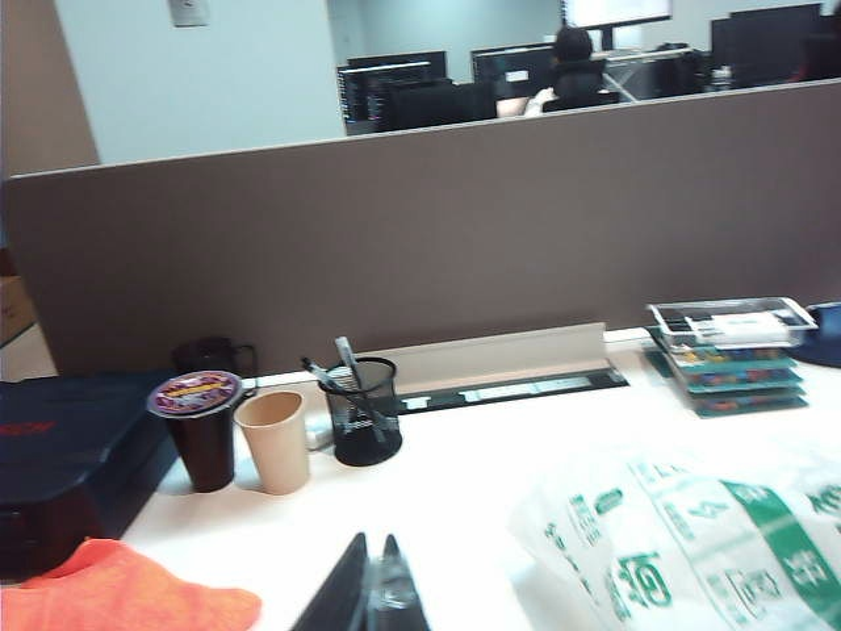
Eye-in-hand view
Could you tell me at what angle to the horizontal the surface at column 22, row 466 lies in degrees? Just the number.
1
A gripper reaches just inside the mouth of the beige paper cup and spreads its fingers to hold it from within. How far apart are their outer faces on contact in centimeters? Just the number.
6.4
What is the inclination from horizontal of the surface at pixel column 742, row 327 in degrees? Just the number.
6
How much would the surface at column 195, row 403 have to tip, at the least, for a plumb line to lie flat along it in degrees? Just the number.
80
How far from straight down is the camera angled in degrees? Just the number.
69
